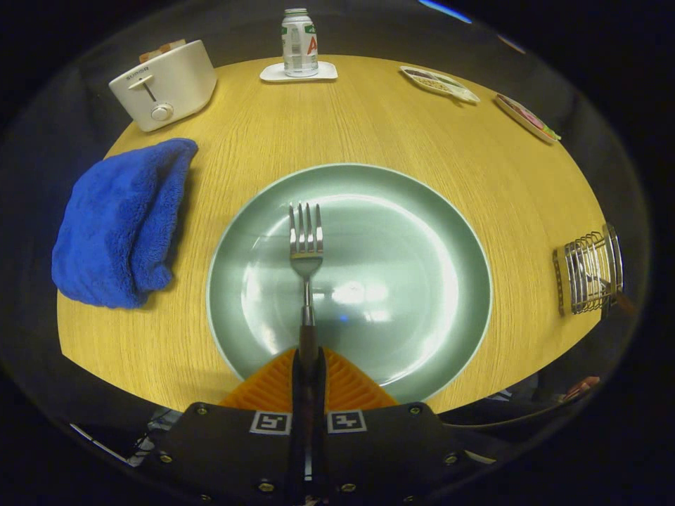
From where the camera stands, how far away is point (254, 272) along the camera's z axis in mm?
162

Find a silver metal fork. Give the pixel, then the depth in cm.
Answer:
[305,242], 16.8 cm

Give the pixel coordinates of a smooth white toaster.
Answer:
(164, 86)

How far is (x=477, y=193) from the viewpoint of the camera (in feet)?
0.710

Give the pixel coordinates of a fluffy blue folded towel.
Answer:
[119, 221]

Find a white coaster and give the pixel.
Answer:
(273, 74)

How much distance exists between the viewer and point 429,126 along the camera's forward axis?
0.255 m

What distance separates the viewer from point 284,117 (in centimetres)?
23.9

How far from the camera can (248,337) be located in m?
0.141

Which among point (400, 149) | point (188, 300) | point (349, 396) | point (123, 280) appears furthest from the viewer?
point (400, 149)

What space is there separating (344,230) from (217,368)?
0.538ft

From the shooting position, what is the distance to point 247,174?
0.201m

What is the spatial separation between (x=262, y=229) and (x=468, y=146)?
0.995 feet

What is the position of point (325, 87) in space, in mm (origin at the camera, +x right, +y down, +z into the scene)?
(-9, -319, 278)

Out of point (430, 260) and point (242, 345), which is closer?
point (242, 345)

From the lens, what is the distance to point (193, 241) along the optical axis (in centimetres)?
17.2

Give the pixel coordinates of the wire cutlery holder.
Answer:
(587, 273)

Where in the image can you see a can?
[299, 42]

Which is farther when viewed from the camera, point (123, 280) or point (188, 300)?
point (188, 300)

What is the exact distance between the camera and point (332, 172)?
0.565ft

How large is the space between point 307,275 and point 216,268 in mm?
65

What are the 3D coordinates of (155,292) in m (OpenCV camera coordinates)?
(-0.160, 0.041, 0.151)

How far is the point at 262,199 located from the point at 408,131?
0.220m
